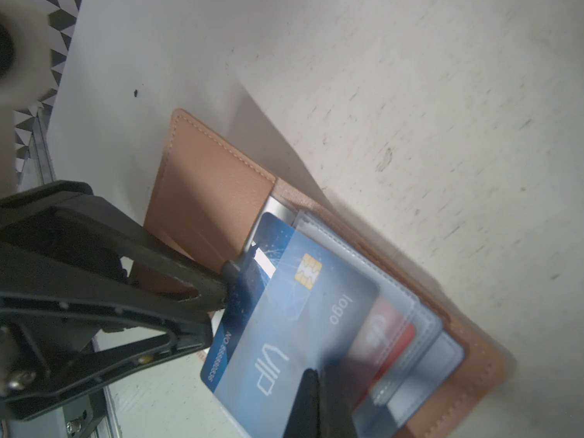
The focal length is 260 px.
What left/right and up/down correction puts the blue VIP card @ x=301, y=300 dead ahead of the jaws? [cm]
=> Right by 0.2 cm, up by 2.1 cm.
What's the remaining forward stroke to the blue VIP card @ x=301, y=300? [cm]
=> 1.6 cm.
